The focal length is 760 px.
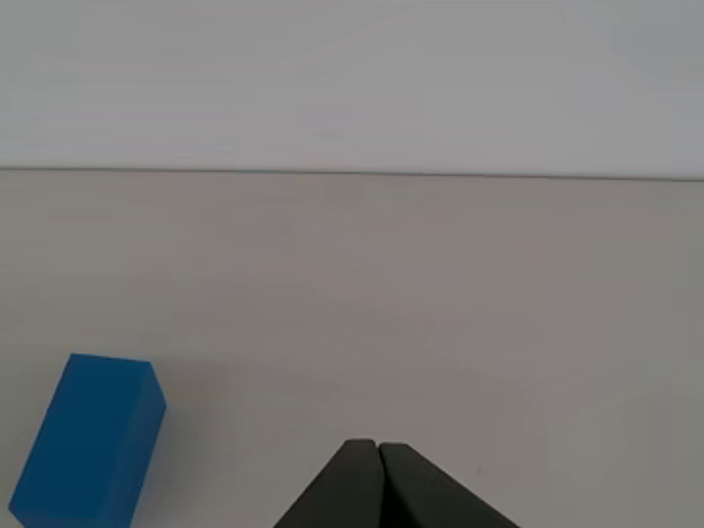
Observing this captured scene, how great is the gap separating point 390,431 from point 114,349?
149 mm

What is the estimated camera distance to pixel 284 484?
0.341 meters

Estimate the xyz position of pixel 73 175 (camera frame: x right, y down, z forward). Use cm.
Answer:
(-17.5, -5.5, 47.1)

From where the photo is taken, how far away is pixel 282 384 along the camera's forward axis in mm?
375

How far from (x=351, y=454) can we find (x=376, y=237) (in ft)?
1.117

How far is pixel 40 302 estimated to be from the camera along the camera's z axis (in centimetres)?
40.7

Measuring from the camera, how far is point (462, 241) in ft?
1.427

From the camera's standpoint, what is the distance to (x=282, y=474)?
34.4cm

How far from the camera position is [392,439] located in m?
0.356

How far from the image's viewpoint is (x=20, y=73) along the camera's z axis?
42.2 cm

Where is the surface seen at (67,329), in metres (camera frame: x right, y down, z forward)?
(-0.152, 0.035, 0.395)

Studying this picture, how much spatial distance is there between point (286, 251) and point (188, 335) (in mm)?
76

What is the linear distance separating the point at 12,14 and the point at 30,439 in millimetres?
220

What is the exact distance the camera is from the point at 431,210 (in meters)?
0.450

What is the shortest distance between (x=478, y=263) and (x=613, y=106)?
0.372 feet

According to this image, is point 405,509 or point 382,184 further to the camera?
point 382,184

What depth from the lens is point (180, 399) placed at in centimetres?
36.9

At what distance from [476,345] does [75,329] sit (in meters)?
0.211

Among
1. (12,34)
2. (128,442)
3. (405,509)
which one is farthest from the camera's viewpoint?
(12,34)

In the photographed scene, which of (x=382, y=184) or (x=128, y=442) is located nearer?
(x=128, y=442)

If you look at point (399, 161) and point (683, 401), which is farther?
point (399, 161)

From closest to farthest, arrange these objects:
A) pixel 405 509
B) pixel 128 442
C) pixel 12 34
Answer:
pixel 405 509 < pixel 128 442 < pixel 12 34

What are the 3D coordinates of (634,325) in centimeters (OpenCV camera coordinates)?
(14.5, 3.2, 39.7)
